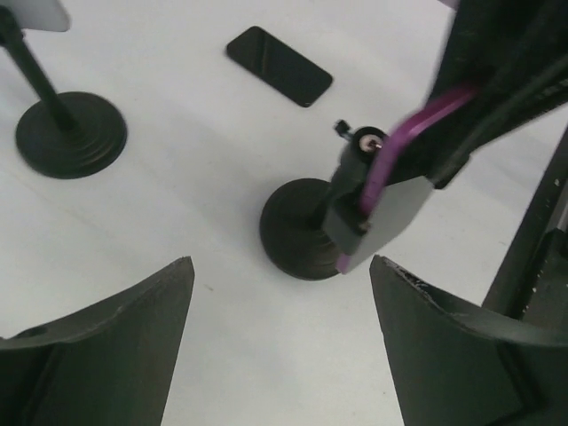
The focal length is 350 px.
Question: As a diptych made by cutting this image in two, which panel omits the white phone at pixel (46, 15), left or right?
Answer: right

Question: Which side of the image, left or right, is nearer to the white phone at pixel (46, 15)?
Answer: left

